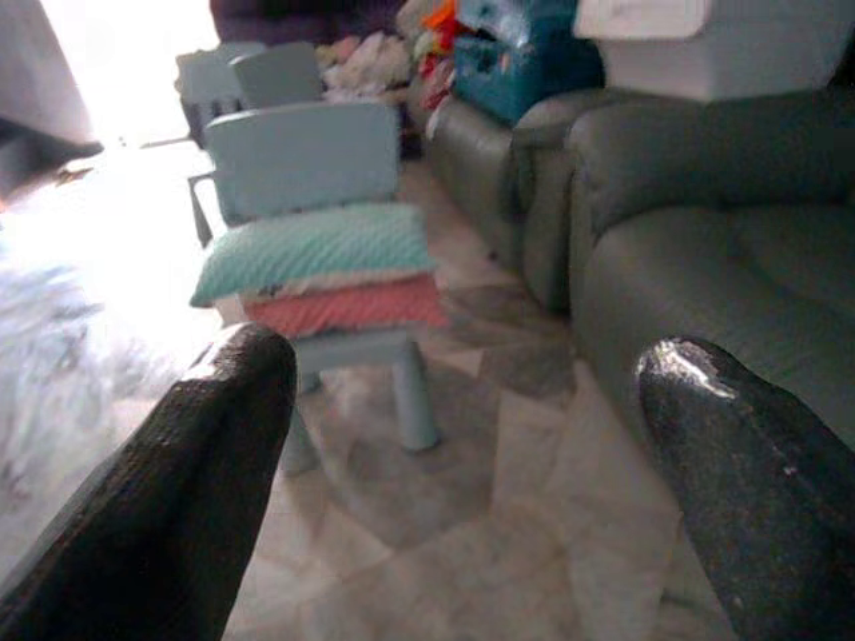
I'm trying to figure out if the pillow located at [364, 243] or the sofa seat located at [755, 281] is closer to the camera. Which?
The sofa seat
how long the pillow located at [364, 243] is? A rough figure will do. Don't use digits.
Forty centimetres
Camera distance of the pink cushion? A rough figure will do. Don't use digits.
One hundred two centimetres
